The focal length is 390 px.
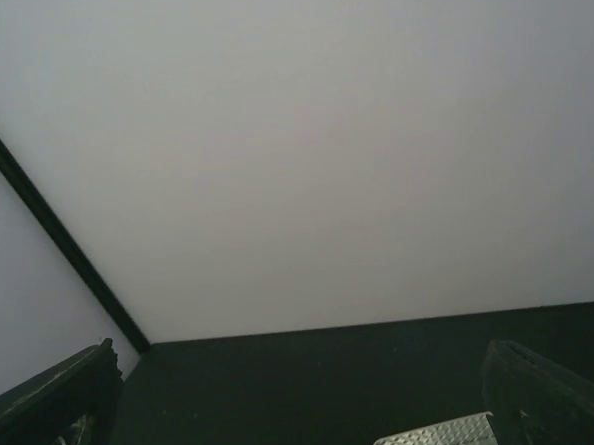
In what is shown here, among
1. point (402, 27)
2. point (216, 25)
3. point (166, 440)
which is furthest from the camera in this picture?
point (166, 440)

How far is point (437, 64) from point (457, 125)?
8.7 cm

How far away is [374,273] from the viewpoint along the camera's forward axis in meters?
0.714

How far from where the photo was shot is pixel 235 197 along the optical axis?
0.716m

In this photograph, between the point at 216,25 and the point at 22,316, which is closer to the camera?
the point at 216,25

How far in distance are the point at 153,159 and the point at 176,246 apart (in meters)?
0.201

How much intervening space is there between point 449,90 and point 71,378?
0.550 m

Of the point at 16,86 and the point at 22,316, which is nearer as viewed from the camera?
the point at 16,86

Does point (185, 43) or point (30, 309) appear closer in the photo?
point (185, 43)

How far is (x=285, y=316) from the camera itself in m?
0.845

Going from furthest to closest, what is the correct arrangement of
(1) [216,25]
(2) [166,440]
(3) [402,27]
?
(2) [166,440] > (1) [216,25] > (3) [402,27]

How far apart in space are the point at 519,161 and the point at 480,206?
8.4 cm

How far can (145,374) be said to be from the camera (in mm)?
892

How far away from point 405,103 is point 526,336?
388 millimetres

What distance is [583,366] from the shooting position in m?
0.511

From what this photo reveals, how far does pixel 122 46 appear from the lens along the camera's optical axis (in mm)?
622

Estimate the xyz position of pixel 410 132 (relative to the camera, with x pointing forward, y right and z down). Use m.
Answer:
(0.564, 0.163, -0.129)

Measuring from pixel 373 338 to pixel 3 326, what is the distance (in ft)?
2.419

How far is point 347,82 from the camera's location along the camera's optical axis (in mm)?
553

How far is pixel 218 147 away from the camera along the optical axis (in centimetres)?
67.0

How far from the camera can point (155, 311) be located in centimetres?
98.1

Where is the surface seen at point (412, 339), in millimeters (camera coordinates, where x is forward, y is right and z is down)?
(665, 196, 199)

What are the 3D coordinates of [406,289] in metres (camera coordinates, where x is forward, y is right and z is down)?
(0.712, 0.199, 0.122)
